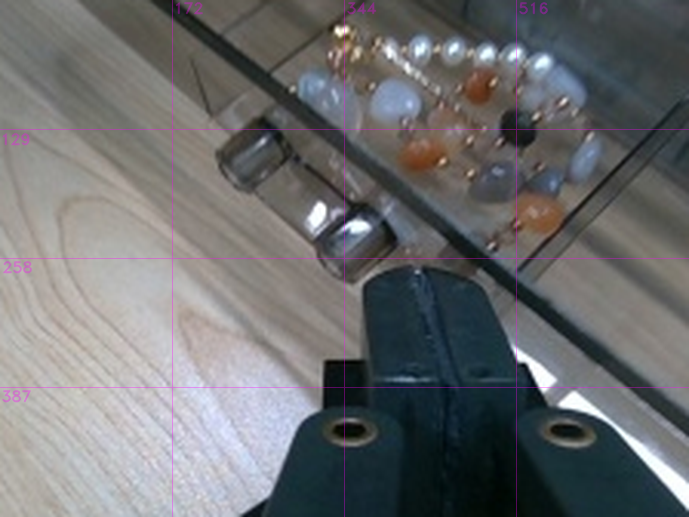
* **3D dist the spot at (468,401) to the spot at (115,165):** 5 inches.
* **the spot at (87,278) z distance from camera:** 6 inches.
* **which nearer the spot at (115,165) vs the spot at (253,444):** The spot at (253,444).
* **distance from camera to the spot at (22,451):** 5 inches.
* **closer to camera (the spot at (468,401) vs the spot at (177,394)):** The spot at (468,401).
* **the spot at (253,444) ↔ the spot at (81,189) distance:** 3 inches.
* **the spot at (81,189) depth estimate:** 6 inches.
